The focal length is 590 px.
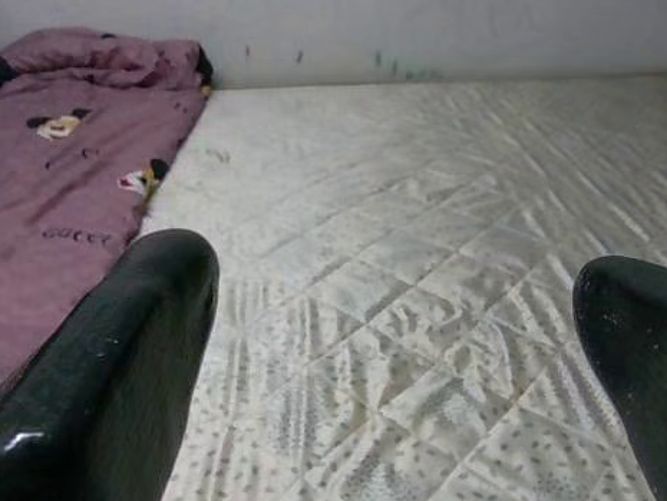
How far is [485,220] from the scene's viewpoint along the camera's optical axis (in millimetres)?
815

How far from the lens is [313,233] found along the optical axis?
2.633 feet

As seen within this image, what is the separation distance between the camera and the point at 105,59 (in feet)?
3.971

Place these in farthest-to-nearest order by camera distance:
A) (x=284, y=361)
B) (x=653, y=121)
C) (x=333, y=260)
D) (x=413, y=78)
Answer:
(x=413, y=78), (x=653, y=121), (x=333, y=260), (x=284, y=361)

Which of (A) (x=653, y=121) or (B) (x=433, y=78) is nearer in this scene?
(A) (x=653, y=121)

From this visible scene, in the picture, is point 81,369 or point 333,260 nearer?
point 81,369

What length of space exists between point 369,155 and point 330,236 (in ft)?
0.853

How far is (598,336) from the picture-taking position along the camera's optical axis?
93 mm

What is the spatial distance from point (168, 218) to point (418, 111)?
22.61 inches

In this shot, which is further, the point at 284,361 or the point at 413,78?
the point at 413,78

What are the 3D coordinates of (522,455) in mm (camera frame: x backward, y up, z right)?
(-495, -177, 163)

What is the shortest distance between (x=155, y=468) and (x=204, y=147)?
1.013 meters

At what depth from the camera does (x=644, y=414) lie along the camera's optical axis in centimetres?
8.1

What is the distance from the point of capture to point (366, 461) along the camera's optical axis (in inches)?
19.75

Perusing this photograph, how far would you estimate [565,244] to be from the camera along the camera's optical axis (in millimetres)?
757

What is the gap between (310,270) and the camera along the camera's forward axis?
733 millimetres

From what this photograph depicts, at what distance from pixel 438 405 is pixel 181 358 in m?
0.492

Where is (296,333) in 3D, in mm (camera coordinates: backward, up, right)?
(-638, -91, -40)

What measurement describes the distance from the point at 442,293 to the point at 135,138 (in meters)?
0.625

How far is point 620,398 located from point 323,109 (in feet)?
3.772

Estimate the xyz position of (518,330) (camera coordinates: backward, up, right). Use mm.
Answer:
(-624, -88, 201)

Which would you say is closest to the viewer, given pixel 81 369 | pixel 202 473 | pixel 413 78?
pixel 81 369

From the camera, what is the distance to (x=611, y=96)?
1.224 m
